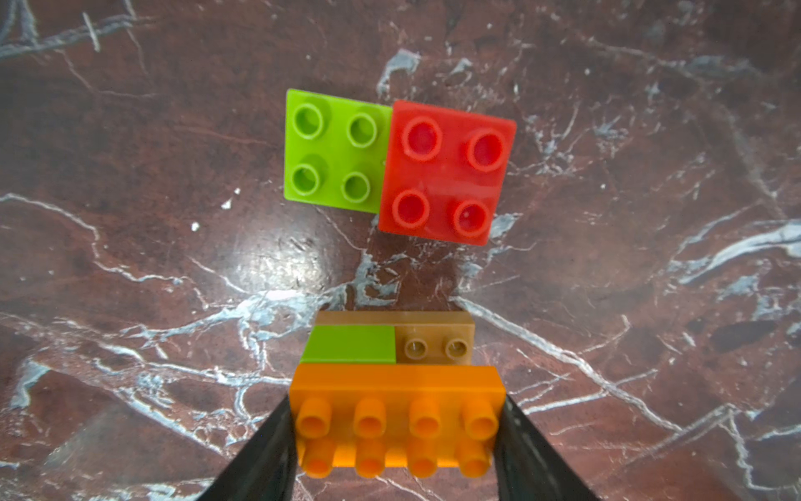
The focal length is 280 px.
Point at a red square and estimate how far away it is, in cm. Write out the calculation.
Location: (449, 147)
Edges: (386, 164), (501, 185)
Span in the image = sqrt((501 - 386)**2 + (185 - 164)**2) = 117 px
Actual span ~ 3.1 cm
Distance from the camera = focal length * actual span / span in the image = 280 * 3.1 / 117 = 7.4 cm
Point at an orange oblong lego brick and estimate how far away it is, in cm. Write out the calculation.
Location: (413, 416)
Edges: (396, 466), (397, 364)
Span in the image = sqrt((397 - 396)**2 + (466 - 364)**2) = 102 px
Actual span ~ 3.0 cm
Distance from the camera = focal length * actual span / span in the image = 280 * 3.0 / 102 = 8.2 cm
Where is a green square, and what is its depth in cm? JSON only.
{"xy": [338, 131], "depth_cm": 8.7}
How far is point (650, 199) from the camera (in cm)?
10.8
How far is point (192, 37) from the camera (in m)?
0.088
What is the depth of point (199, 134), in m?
0.096
